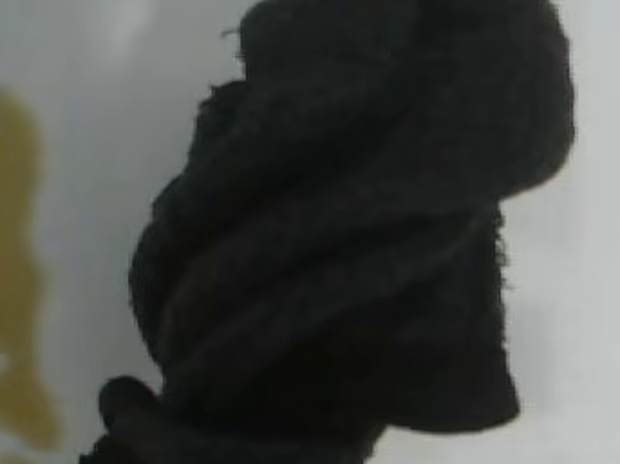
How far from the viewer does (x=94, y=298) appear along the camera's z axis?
0.666ft

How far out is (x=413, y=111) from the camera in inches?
4.54

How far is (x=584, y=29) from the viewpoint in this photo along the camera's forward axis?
0.186 m

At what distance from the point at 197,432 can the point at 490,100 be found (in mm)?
54

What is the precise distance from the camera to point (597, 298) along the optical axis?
7.38 inches

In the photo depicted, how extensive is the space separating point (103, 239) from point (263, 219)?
0.094 m

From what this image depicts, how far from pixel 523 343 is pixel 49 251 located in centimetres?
10.3

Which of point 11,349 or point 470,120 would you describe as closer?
point 470,120

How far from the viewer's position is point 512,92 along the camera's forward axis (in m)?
0.117

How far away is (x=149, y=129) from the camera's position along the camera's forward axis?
7.84 inches

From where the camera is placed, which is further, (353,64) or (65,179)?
(65,179)

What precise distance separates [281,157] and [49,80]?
0.344 ft

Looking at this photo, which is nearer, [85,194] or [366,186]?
[366,186]

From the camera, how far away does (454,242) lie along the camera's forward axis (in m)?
0.119

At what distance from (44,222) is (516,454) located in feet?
0.368

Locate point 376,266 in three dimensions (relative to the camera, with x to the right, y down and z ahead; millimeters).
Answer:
(8, 4, 115)

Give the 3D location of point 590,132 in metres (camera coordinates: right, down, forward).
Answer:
(0.053, -0.019, 0.186)

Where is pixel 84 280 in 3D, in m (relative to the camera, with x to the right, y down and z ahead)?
(-0.050, 0.011, 0.203)

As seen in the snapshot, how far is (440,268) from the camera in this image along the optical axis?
4.73 inches

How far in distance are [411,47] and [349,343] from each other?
0.037 meters

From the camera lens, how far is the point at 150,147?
0.199 metres
